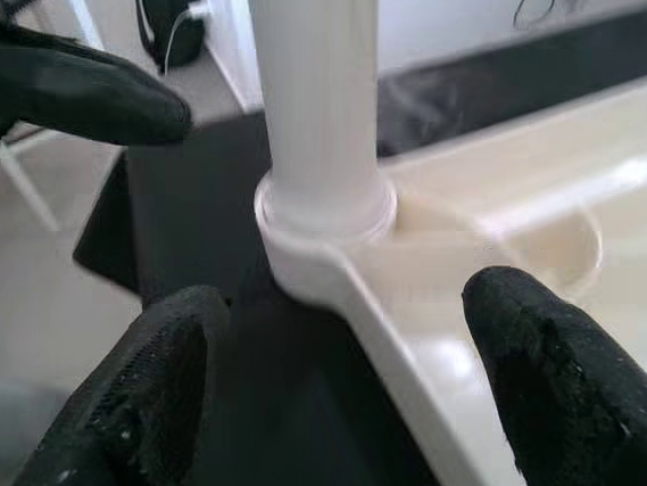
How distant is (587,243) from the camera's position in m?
0.170

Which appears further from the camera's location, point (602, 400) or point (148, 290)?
point (148, 290)

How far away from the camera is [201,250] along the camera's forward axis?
233 millimetres

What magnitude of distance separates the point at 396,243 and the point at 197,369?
0.101m

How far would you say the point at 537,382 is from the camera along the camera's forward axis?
0.238ft

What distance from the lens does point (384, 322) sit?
5.98 inches

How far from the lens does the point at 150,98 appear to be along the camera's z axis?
0.160 metres

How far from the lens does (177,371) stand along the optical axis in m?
0.075

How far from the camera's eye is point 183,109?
16.9 cm

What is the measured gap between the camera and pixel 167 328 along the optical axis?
7.7cm

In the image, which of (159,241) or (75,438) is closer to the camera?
(75,438)

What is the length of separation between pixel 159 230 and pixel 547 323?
0.213 meters

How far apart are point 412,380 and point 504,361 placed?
2.54 inches

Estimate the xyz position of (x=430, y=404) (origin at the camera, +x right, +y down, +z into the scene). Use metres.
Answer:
(0.032, 0.048, 0.137)

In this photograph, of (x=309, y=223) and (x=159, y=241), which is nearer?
(x=309, y=223)

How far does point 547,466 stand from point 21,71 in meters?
0.178

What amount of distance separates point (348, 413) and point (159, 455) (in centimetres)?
11.8

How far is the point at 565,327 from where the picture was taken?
72 mm

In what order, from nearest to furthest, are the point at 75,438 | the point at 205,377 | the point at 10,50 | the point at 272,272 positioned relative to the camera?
1. the point at 75,438
2. the point at 205,377
3. the point at 10,50
4. the point at 272,272

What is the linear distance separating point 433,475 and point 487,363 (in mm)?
83

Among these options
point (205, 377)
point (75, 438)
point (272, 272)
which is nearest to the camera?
point (75, 438)

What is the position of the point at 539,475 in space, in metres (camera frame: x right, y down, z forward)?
(0.034, 0.036, 0.072)

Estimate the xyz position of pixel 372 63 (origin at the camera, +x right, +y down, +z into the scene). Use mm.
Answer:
(16, -58, 149)
